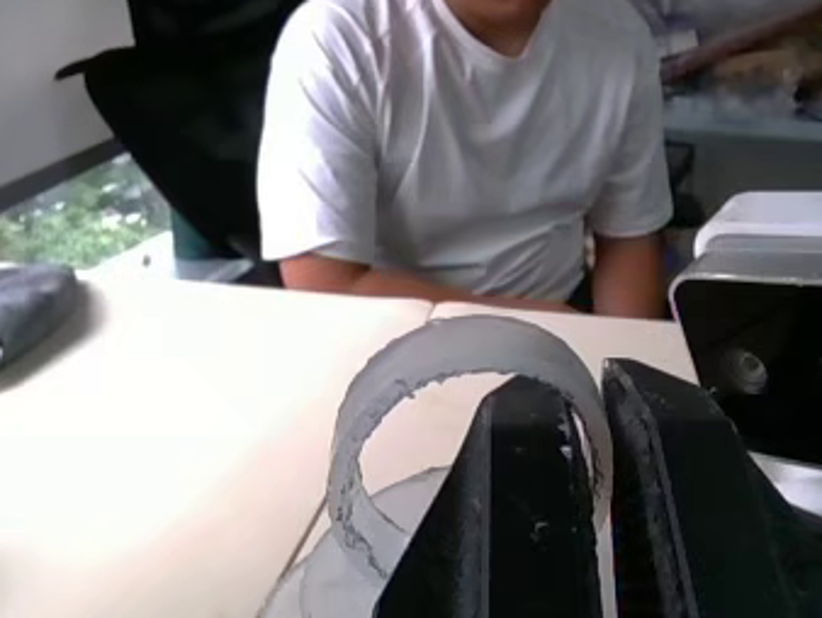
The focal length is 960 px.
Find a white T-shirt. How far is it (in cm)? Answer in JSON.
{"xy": [438, 159], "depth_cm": 100.2}
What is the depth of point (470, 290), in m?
1.082
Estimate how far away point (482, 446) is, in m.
0.081
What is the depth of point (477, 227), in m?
1.055
